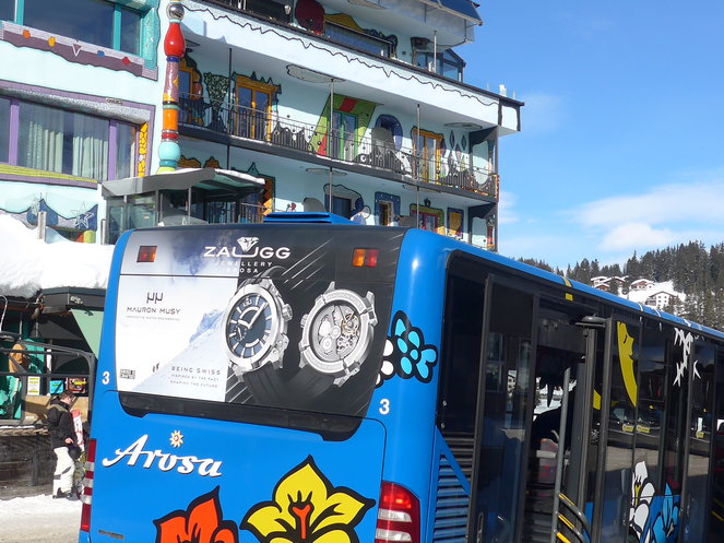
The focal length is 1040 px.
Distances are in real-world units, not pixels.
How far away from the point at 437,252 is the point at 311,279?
2.61 ft

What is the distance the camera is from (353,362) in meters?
5.79

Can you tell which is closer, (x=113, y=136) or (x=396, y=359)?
(x=396, y=359)

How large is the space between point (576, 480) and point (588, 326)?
3.52 feet

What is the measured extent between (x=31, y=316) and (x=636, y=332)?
16.0 meters

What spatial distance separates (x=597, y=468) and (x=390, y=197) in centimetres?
3143

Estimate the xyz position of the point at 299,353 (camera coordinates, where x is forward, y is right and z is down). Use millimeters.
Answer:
(6002, -358, 474)

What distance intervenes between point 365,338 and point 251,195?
22.9 metres

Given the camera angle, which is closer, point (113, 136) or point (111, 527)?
point (111, 527)

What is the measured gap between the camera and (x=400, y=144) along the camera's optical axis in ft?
128

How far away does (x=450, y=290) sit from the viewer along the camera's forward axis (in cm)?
581

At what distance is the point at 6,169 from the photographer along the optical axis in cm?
2521

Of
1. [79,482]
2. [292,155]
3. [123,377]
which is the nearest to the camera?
[123,377]

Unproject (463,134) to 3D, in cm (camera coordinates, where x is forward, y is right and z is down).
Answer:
(4120, 401, -537)

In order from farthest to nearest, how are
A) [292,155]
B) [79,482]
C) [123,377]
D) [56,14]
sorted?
[292,155] > [56,14] > [79,482] > [123,377]

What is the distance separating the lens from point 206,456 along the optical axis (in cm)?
622

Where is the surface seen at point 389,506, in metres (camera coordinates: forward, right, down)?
(5.47, 0.15, 1.25)

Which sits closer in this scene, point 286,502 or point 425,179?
point 286,502

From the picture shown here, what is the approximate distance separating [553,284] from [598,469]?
1.46m

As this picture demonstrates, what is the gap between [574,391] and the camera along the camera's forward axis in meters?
7.15

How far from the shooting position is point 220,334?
637 cm

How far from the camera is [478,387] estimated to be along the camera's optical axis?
5928 millimetres

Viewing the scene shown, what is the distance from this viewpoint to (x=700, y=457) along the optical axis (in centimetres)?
939
